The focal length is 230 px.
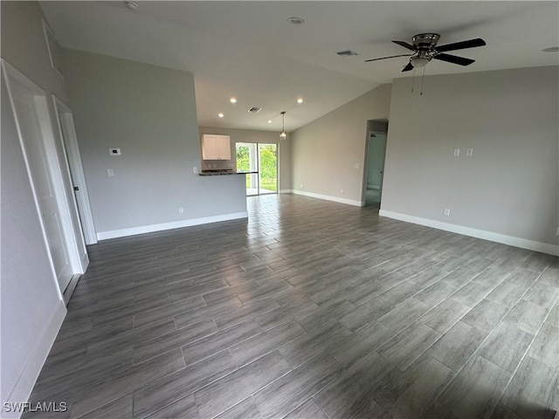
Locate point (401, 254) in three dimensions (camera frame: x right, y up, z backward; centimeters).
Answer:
(186, -69, -348)

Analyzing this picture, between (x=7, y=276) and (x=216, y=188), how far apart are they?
383 cm

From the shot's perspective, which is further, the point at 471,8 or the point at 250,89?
the point at 250,89

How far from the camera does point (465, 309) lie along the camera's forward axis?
224 cm

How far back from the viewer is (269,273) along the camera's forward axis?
291cm

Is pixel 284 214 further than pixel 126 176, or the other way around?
pixel 284 214

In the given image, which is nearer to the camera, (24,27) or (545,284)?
(24,27)

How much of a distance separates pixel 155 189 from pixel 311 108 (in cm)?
501

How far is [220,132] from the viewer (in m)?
7.98

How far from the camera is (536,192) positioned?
354 cm

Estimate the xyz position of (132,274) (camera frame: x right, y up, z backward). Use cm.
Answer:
(-188, -83, -291)

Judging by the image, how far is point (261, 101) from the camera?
6098 mm

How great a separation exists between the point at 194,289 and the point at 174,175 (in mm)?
2866

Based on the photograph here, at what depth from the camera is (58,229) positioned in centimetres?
266

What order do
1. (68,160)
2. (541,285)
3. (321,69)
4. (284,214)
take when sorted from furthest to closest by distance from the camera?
(284,214) → (321,69) → (68,160) → (541,285)

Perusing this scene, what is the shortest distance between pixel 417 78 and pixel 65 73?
6181 millimetres

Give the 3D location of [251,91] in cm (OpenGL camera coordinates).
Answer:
(-66, 283, -545)

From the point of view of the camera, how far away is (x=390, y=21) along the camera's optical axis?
2564mm

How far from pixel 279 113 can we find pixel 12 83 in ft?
20.1

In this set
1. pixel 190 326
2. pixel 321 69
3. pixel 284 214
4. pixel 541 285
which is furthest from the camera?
pixel 284 214

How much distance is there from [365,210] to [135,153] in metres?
5.58

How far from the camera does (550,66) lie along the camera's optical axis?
3.24 metres

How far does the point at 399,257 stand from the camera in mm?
3391
